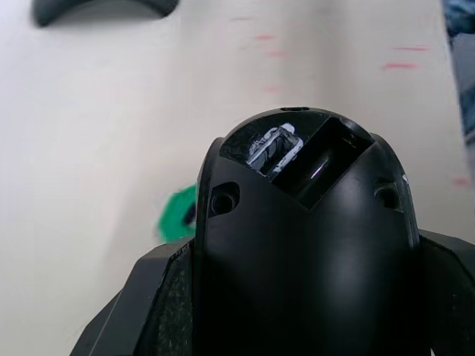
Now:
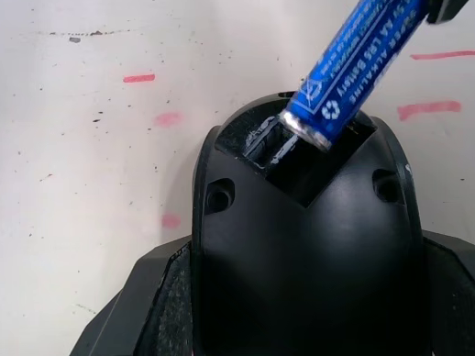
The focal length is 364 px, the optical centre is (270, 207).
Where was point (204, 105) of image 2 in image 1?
[295, 53]
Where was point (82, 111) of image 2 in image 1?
[236, 47]
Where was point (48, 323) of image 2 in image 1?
[209, 118]
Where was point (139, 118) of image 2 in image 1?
[263, 54]
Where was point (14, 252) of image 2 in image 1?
[196, 92]
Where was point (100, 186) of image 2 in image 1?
[241, 74]
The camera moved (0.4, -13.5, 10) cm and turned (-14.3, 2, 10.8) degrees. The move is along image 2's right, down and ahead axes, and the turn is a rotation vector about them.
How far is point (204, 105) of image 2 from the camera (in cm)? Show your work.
Same point in image 1: (295, 53)
Lens distortion: small
Without the rotation = (295, 53) rotated by (14.3, -2, -10.8) degrees = (242, -70)
Parallax in y = -70 - 105 = -175 px
Pixels from centre = -70 - 207 = -277 px
Depth = (focal length × move down - pixels from centre × move ahead) / parallax = (364 × (-13.5) - (-277) × 10) / (-175) = (-4914 - (-2770)) / (-175) = -2144 / (-175) = 12.3 cm
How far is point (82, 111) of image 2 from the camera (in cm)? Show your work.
Same point in image 1: (236, 47)
Lens distortion: small
Without the rotation = (236, 47) rotated by (14.3, -2, -10.8) degrees = (173, -66)
Parallax in y = -66 - 111 = -177 px
Pixels from centre = -66 - 207 = -273 px
Depth = (focal length × move down - pixels from centre × move ahead) / parallax = (364 × (-13.5) - (-273) × 10) / (-177) = (-4914 - (-2730)) / (-177) = -2184 / (-177) = 12.3 cm
